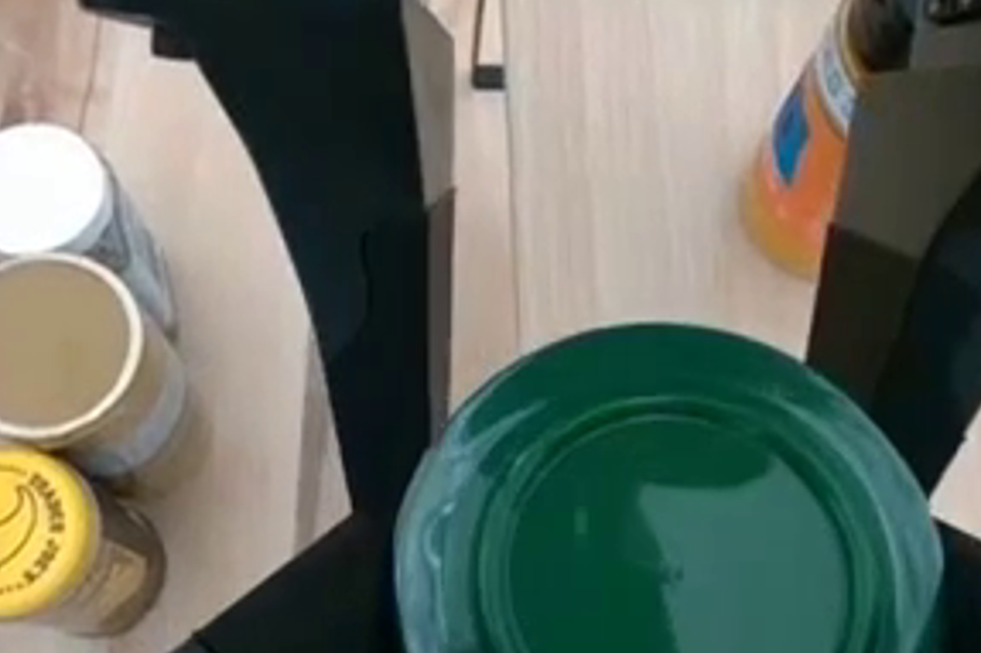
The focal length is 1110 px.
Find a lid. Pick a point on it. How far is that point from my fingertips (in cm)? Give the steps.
Where the fingertips would meet: at (661, 557), depth ≈ 10.9 cm
Lid: at (671, 548), depth ≈ 8.7 cm
Ahead = object depth − fingertip depth = 8.7 − 10.9 = -2.2 cm
Right of the fingertips ≈ -0.1 cm
Down from the fingertips ≈ -0.4 cm
Total distance = √(ahead² + right² + down²) = √((-2.2)² + (-0.1)² + (-0.4)²) = 2.2 cm
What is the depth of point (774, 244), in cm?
31.3
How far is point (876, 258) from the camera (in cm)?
12.3
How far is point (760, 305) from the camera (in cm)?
31.6
